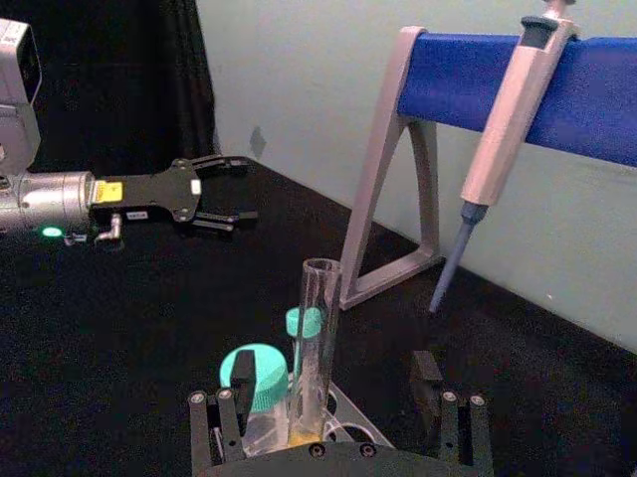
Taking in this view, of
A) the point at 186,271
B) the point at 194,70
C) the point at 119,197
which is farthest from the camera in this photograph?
the point at 194,70

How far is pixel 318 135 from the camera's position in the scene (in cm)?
65.8

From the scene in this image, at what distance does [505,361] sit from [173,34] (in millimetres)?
872

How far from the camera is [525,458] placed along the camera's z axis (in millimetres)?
277

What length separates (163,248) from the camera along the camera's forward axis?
53.3 centimetres

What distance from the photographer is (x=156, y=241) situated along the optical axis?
1.803 ft

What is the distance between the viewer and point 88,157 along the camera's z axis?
86.0 centimetres

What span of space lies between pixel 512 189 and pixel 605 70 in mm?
197

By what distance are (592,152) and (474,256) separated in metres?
0.256

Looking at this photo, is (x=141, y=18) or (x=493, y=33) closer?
(x=493, y=33)

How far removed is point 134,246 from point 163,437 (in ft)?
1.029

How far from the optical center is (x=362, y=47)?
0.517 m

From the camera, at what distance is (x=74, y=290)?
1.472 feet

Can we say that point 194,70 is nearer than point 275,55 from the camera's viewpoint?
No

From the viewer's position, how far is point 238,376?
14.6 centimetres

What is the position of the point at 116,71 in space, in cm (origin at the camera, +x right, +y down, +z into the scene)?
(-42.6, -36.0, 83.2)

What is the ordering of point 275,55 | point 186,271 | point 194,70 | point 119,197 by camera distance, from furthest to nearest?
point 194,70
point 275,55
point 186,271
point 119,197

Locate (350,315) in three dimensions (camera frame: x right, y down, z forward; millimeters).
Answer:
(37, 81, 414)

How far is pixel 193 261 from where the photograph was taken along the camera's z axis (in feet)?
1.655

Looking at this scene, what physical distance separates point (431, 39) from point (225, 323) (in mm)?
323

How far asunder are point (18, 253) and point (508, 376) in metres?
0.601

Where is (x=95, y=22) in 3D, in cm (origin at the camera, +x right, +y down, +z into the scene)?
(-44.2, -43.5, 77.8)

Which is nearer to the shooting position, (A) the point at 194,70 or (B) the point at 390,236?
(B) the point at 390,236
